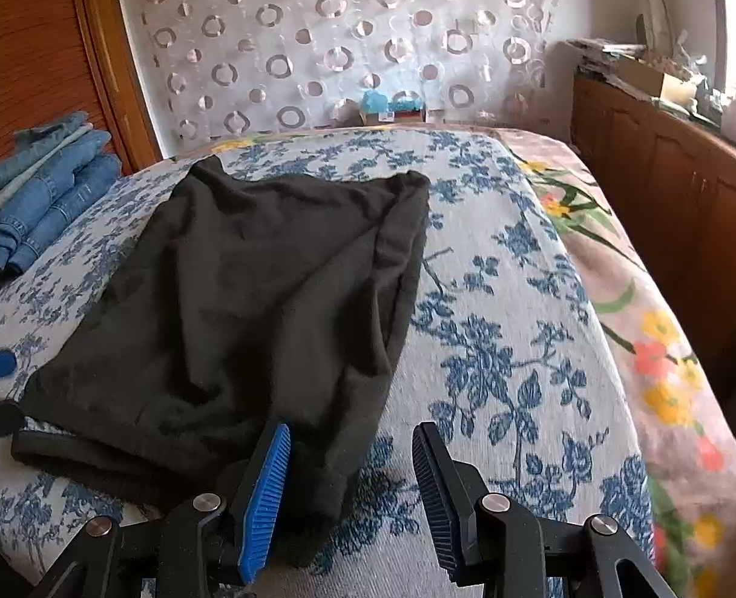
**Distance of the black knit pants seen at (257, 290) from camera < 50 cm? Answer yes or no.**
Yes.

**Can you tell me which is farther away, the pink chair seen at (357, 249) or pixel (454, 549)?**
Not visible.

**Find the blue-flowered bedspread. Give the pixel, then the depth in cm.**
(504, 315), 19.2 cm

